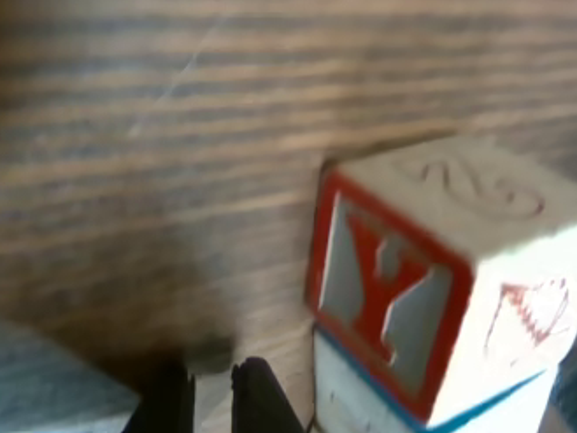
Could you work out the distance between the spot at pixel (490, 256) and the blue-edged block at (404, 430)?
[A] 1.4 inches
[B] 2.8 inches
A

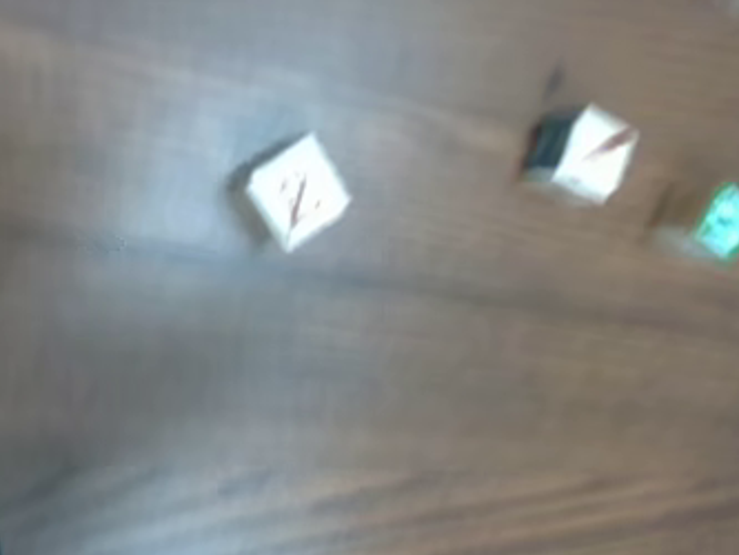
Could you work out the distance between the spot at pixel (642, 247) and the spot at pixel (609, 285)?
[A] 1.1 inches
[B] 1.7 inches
A

